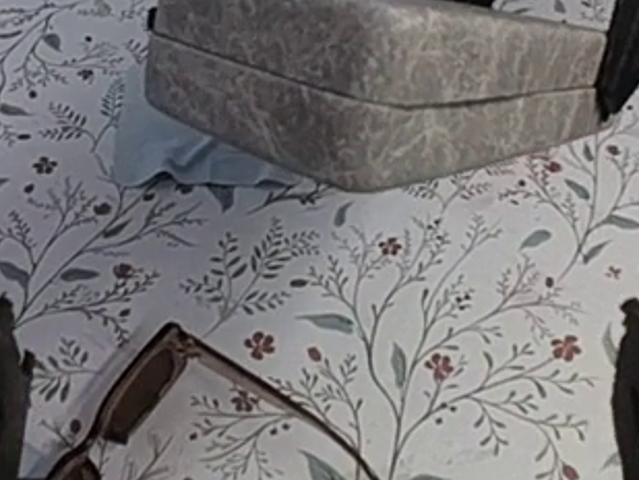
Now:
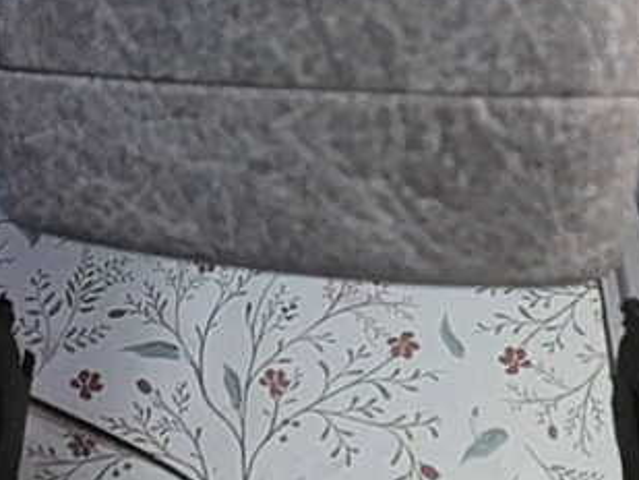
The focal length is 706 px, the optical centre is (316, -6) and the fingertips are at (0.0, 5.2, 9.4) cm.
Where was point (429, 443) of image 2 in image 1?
[574, 445]
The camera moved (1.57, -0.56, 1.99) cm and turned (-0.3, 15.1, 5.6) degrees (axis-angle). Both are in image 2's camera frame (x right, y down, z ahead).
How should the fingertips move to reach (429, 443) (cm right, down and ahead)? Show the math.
Same point in image 1: (574, 445)
Lens distortion: too large to triangulate
Depth: about 29.6 cm
Right of the camera: about 5.5 cm
Down from the camera: about 22.1 cm
From the fingertips = (right, down, depth) - fingertips = (5.5, 22.1, 29.6) - (0.0, 5.2, 9.4) = (5.5, 16.9, 20.2) cm
Is that point where the fingertips would close? no
